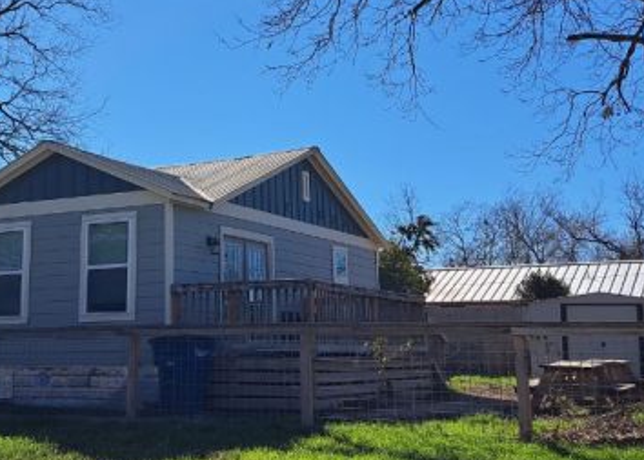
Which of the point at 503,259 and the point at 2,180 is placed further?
the point at 503,259

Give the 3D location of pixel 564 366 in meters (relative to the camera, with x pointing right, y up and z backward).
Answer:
(3.91, -2.19, -17.22)

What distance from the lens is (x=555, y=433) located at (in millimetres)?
10514

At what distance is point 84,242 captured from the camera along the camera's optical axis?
620 inches

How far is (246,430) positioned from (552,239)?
186 feet

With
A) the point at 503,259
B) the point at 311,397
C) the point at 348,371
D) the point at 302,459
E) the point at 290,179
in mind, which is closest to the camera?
the point at 302,459

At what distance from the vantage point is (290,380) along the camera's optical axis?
13790 mm

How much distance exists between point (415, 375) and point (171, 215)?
4629 mm

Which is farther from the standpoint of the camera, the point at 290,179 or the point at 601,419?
the point at 290,179

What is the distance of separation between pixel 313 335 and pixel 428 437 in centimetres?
178

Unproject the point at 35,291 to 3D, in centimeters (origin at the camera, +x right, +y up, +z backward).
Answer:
(-461, -100, -1612)

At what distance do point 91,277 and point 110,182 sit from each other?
4.96 ft

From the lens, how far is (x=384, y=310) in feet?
60.7

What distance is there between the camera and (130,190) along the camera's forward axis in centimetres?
1532

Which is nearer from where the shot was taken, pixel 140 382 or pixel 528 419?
pixel 528 419

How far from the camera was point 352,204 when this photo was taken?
21.8 meters

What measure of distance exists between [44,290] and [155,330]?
14.2ft

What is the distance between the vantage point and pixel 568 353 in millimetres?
27282

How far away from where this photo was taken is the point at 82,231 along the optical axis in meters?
15.7

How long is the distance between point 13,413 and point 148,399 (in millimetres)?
1915

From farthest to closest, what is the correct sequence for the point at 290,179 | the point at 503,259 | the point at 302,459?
1. the point at 503,259
2. the point at 290,179
3. the point at 302,459

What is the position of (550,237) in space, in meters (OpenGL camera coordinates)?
(14.35, -0.37, -66.30)

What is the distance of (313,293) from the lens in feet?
48.6
